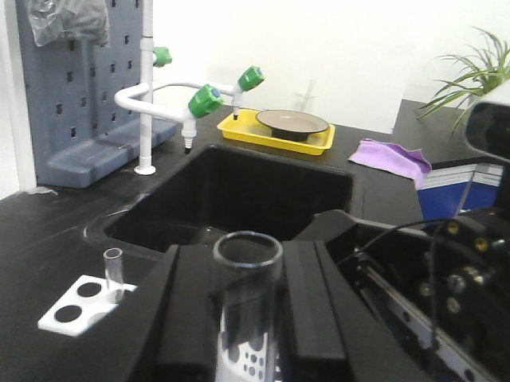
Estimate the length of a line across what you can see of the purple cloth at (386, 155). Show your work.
Actual size ≈ 20.4 cm
Opposite edges: (359, 144), (427, 173)
Size in pixels = sqrt((427 - 359)^2 + (173 - 144)^2) = 74 px
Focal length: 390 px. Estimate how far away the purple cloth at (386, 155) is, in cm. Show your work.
Depth = focal length * actual size / size in pixels = 390 * 20.4 / 74 = 107.5 cm
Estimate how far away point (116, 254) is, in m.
0.374
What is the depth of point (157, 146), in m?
1.023
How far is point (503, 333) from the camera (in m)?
0.164
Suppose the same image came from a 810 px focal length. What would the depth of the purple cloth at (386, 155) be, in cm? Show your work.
Depth = focal length * actual size / size in pixels = 810 * 20.4 / 74 = 223.3 cm
